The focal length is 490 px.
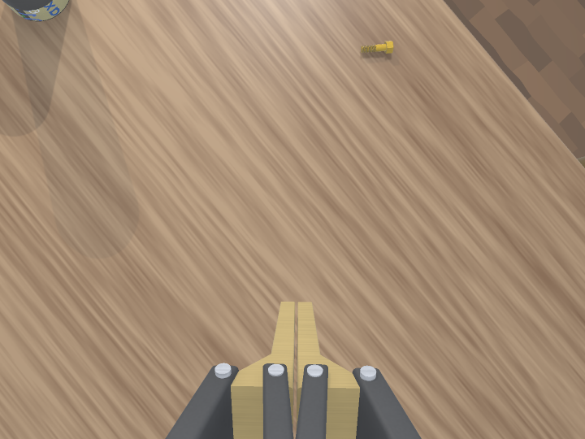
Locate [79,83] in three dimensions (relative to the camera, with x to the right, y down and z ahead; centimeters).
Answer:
(-17.8, -11.3, 40.9)

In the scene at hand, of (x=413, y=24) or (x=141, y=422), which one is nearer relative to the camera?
(x=141, y=422)

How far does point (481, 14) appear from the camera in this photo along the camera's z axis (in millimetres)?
1190

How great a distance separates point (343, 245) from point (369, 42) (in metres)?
0.176

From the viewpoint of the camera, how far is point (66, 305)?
1.300 ft

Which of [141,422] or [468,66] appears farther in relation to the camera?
[468,66]

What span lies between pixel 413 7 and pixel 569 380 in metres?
0.343

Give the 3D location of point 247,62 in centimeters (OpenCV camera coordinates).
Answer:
(-3.8, -13.4, 41.7)

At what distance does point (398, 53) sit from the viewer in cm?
42.4

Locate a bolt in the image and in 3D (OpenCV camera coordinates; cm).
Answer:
[379, 47], at (7.4, -14.5, 41.6)

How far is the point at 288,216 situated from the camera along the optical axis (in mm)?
410

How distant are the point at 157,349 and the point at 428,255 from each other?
23.6cm

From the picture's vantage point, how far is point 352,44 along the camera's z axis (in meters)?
0.423

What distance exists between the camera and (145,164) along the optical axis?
0.407m

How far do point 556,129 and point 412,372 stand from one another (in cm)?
100.0

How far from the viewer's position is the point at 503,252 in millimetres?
416

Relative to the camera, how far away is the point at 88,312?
1.301ft

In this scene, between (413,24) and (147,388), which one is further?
(413,24)
